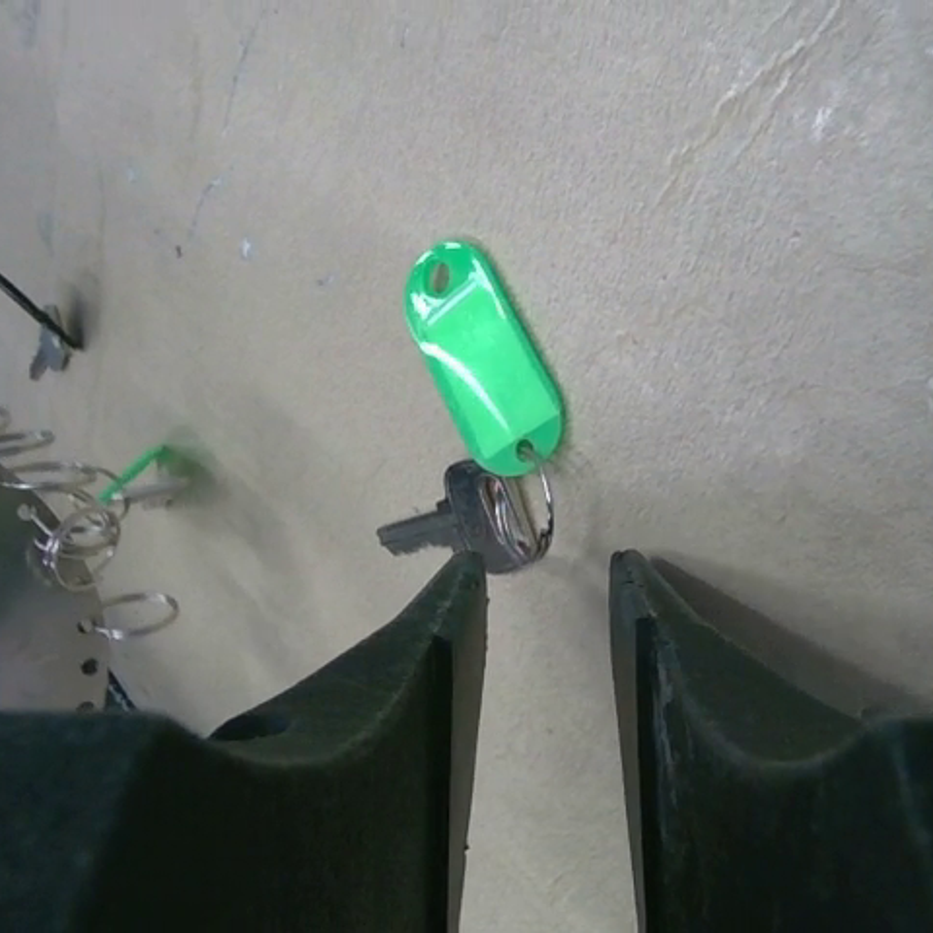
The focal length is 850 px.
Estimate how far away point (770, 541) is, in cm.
13.2
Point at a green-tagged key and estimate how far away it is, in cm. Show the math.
Pixel: (498, 393)
Opposite edges: (425, 253), (535, 463)
Span in pixels = sqrt((535 - 425)^2 + (463 - 253)^2) = 237 px
Actual span ≈ 4.7 cm
Depth = focal length * actual span / span in pixels = 850 * 4.7 / 237 = 16.9 cm
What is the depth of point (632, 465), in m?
0.147
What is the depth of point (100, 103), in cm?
26.1
